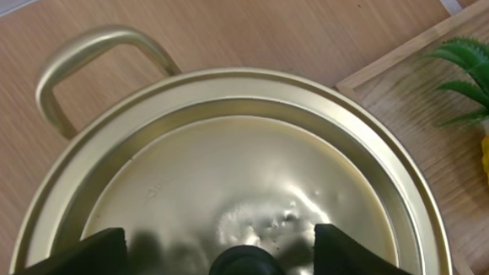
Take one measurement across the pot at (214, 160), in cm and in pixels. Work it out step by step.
Actual size ≈ 16.1 cm
Edge pixels: (39, 188), (447, 245)
Size in the image = √((447 - 39)² + (245 - 188)²) = 412 px
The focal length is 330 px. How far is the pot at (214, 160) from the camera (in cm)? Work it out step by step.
Depth = focal length · actual size / size in the image = 330 · 16.1 / 412 = 12.9 cm
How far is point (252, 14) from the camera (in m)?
0.23
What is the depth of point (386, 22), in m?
0.24
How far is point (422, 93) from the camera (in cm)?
22.3
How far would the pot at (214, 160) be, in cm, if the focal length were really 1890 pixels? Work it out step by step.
Depth = focal length · actual size / size in the image = 1890 · 16.1 / 412 = 73.9 cm
